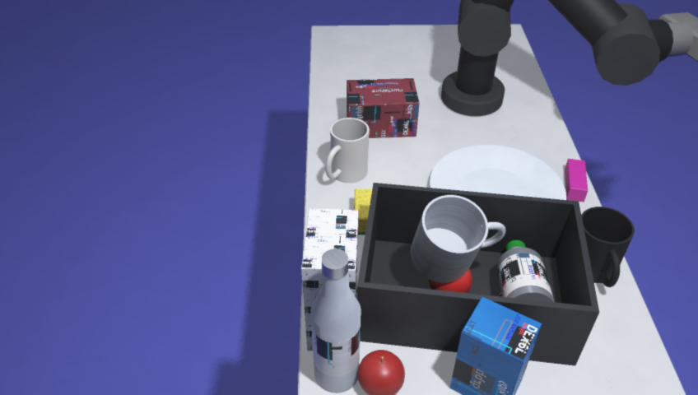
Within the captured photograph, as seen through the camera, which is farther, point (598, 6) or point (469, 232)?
point (598, 6)

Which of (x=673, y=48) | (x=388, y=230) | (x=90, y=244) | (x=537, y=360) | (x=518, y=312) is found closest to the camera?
(x=518, y=312)

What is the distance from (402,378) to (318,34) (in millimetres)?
950

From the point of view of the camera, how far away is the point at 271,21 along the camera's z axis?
3022 mm

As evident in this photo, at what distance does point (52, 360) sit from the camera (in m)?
1.688

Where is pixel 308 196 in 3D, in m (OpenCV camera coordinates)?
(-0.071, -0.002, 1.114)

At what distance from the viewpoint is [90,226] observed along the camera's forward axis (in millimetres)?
2044

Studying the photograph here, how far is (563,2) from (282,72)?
69.65 inches

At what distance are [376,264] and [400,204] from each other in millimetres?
103

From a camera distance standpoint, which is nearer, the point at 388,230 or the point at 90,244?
the point at 388,230

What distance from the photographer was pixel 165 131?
2407 millimetres

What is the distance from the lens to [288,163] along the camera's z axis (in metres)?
2.275

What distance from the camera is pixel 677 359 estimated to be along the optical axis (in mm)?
1699

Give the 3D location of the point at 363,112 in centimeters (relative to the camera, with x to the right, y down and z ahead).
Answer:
(2.7, -15.8, 119.0)

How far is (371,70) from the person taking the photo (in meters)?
1.408

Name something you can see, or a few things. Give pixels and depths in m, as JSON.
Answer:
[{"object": "box", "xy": [493, 350], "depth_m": 0.748}, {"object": "bottle", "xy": [336, 326], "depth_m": 0.743}]

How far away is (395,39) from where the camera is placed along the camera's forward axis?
1507mm

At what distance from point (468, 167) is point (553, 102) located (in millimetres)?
297
